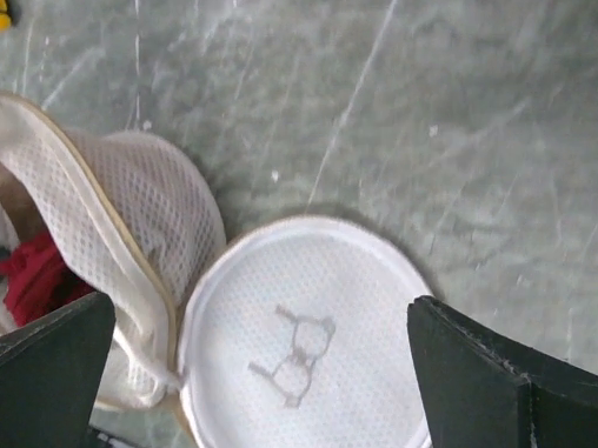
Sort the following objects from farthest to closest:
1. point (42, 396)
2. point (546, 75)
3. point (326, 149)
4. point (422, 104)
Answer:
point (326, 149)
point (422, 104)
point (546, 75)
point (42, 396)

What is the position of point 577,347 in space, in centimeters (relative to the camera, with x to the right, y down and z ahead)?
(13.3, 5.9, 24.6)

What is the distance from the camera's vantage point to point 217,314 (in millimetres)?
304

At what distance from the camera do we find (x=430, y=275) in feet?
0.907

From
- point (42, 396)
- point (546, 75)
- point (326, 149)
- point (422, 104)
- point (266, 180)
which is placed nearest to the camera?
point (42, 396)

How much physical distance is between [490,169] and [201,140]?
182 millimetres

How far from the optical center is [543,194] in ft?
0.809

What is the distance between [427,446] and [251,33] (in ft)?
0.847

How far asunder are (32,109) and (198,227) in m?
0.112

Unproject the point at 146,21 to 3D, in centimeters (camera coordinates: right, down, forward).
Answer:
(-10.6, -14.0, 35.3)

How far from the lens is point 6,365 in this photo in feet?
0.289

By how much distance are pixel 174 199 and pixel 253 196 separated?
0.050 metres

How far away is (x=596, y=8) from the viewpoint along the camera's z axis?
0.230 meters

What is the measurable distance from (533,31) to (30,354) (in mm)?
246

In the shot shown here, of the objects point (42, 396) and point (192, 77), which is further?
point (192, 77)

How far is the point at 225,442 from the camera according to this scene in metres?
0.302

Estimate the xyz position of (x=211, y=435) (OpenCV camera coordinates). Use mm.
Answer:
(-53, 126, 298)

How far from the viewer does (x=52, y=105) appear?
409mm

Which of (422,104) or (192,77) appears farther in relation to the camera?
(192,77)

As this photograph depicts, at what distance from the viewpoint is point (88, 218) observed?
265 millimetres

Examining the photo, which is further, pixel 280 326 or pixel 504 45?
pixel 280 326

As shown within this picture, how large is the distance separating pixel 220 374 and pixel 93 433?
200mm

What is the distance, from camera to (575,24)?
0.234 metres
